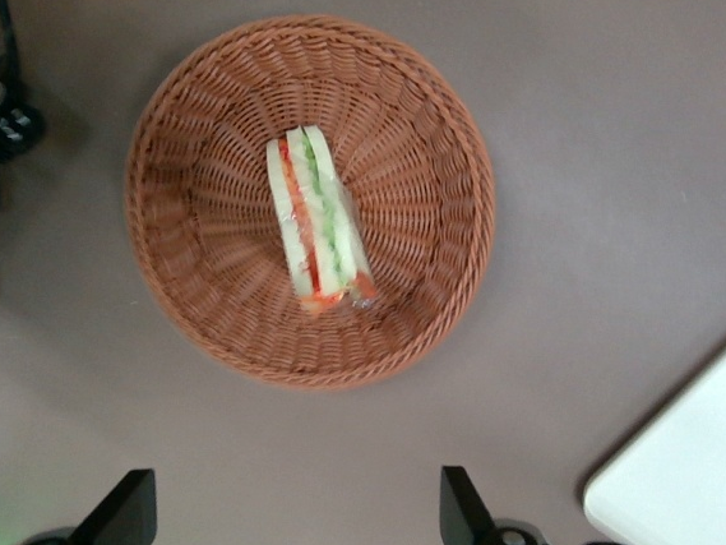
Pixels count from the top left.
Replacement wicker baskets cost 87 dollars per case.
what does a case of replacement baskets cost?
87 dollars

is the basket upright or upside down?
It's upright, with its open side facing the camera.

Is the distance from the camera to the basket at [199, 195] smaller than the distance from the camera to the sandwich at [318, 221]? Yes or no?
no

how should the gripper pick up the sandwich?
Close on it gently from the sides so the soft layers don't get squashed.

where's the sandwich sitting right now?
The sandwich is in the round wicker basket.

